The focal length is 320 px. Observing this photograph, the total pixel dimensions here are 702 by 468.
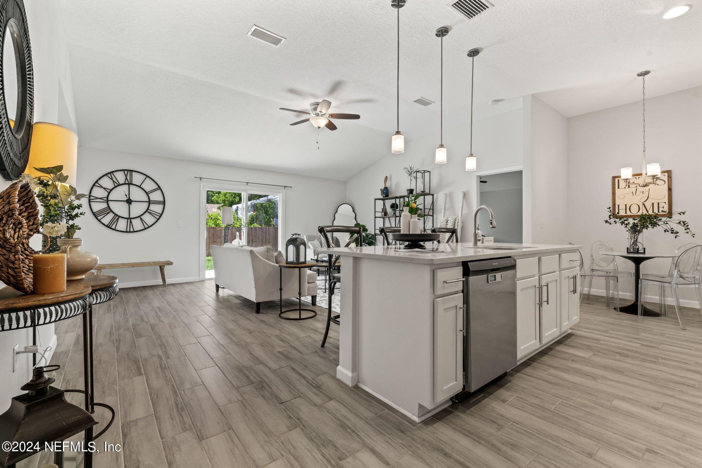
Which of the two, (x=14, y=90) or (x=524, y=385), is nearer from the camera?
(x=14, y=90)

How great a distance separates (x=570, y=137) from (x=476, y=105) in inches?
74.9

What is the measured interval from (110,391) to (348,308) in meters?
1.63

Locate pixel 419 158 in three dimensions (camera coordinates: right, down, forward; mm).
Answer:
(1498, -1656, 6961)

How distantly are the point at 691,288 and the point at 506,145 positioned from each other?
3173 mm

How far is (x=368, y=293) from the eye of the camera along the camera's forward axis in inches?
79.6

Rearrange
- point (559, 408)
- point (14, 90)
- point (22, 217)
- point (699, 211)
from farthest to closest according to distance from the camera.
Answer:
1. point (699, 211)
2. point (559, 408)
3. point (14, 90)
4. point (22, 217)

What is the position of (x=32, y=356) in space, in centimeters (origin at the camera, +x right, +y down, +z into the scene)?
(-190, 73, 189)

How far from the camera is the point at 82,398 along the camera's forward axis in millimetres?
1970

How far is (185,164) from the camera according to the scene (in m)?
6.47

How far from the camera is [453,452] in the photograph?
1485 millimetres

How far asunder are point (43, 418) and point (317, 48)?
3602 millimetres

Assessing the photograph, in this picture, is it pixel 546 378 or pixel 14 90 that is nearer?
pixel 14 90

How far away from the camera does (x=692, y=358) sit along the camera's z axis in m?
2.56

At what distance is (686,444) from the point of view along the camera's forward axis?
1.54m

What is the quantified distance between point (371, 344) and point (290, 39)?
3097 millimetres

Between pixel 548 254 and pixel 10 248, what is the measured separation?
10.3ft

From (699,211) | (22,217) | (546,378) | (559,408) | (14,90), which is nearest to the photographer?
(22,217)

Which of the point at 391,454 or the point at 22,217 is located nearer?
the point at 22,217

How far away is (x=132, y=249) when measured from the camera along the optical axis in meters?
5.83

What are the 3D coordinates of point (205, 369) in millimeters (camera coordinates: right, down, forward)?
(-1082, 1013, 2357)

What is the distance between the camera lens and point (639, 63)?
12.0ft

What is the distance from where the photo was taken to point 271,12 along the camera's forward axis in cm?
286
